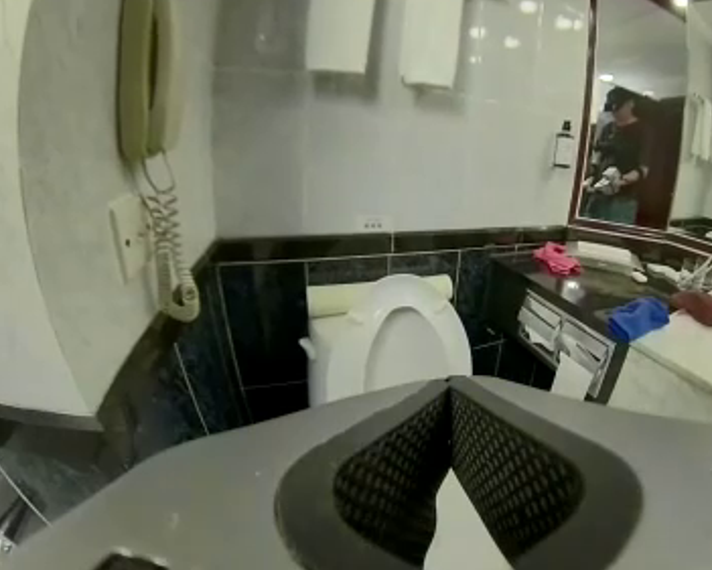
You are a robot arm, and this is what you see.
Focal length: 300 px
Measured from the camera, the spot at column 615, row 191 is 0.820 meters away.
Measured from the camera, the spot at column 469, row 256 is 0.939 meters away.
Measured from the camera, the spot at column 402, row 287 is 0.701 meters away.
